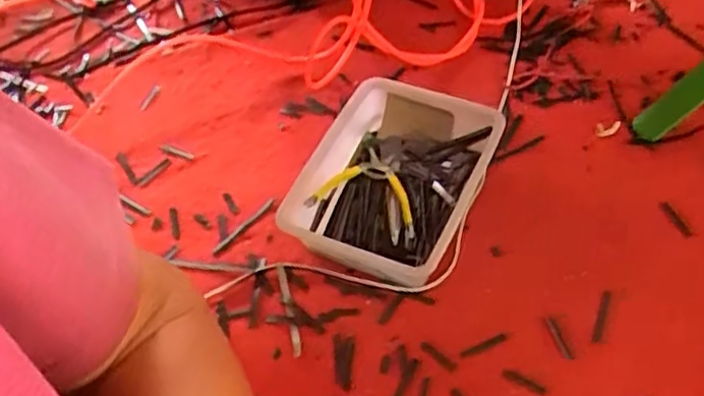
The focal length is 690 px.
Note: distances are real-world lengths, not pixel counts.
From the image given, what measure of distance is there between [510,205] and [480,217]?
0.041 meters

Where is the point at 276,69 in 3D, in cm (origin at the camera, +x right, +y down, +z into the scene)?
(-12.3, -20.9, 112.8)

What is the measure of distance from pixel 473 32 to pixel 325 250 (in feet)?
1.486

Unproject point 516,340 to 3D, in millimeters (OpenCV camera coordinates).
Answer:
(187, 162, 784)

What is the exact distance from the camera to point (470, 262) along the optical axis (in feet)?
2.740

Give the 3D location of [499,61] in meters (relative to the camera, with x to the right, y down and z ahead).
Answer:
(0.229, -0.212, 1.068)

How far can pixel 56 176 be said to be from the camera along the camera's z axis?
0.283m

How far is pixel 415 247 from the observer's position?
858 mm

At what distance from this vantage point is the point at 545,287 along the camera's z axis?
81.3 cm

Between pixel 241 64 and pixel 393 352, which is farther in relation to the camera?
pixel 241 64

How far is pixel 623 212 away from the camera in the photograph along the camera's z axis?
832mm

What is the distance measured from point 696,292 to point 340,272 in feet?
1.371

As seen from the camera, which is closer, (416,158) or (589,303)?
(589,303)

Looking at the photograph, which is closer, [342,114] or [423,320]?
[423,320]

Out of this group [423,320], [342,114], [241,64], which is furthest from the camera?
[241,64]

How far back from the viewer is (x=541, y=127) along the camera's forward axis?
3.119ft

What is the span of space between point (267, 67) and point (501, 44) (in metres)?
0.386

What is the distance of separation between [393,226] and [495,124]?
18.5 centimetres

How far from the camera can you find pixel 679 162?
877 mm

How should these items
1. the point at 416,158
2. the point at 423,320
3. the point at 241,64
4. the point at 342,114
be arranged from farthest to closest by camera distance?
the point at 241,64
the point at 342,114
the point at 416,158
the point at 423,320

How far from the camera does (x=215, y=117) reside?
44.70 inches

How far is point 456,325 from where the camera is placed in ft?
2.629

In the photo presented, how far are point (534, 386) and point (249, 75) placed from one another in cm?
70.8
